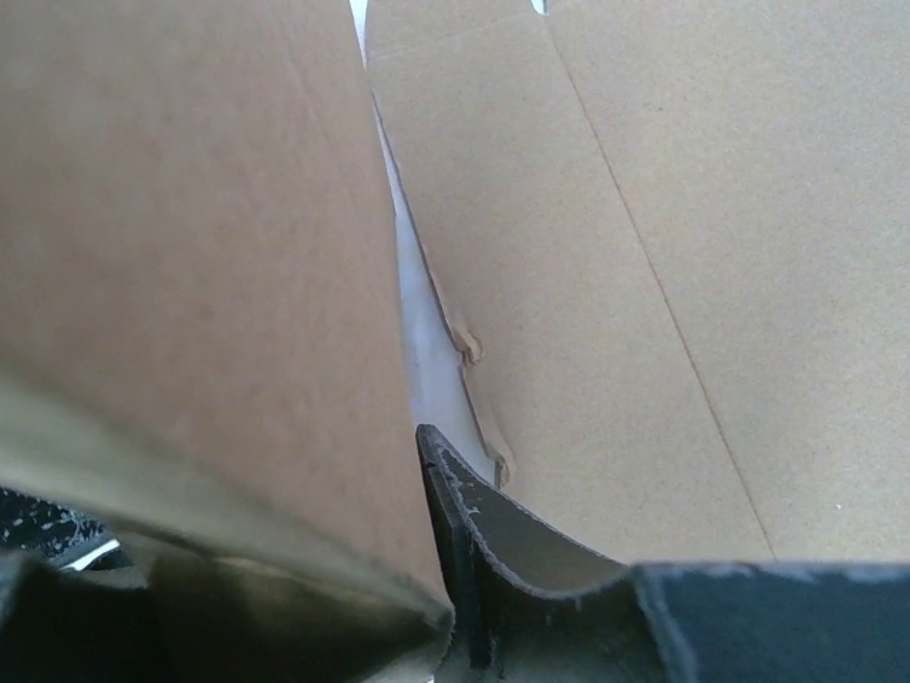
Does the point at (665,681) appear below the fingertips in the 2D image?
yes
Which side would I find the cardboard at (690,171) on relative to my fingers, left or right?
right
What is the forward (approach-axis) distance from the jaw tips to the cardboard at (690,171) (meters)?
0.072 m
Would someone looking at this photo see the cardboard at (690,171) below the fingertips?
no
